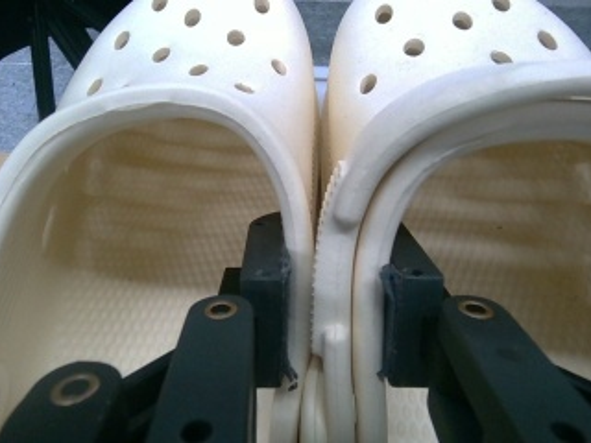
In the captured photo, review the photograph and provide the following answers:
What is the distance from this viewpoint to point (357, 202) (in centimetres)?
7.5

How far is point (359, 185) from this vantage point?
7.4 centimetres

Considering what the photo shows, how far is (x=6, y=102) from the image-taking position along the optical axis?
4.600 ft

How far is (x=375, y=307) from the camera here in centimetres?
7.7

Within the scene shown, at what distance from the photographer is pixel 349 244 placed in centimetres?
7.8

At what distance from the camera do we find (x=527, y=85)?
0.067m

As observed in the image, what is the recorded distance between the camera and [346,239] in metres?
0.078

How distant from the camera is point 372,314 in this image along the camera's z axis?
78mm

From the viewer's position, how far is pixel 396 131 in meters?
0.071
